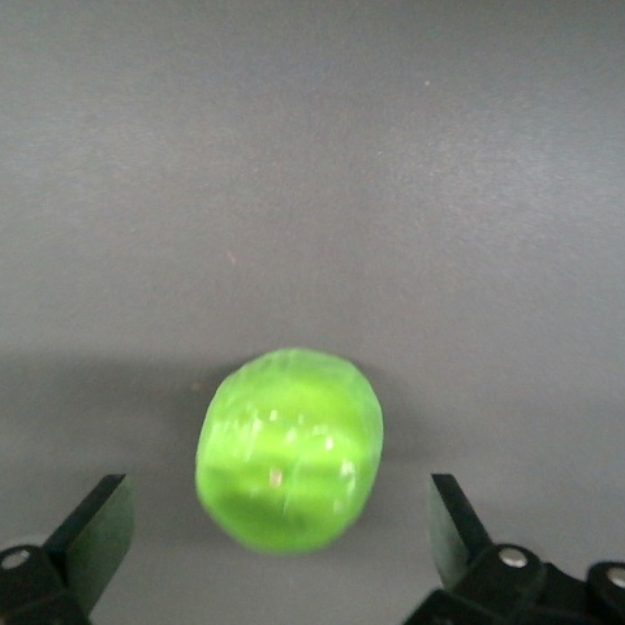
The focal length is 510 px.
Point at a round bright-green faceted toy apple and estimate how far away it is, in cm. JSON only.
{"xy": [292, 432], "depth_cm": 16.7}
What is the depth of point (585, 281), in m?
0.234
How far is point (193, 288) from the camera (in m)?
0.239
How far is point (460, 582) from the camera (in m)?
0.097
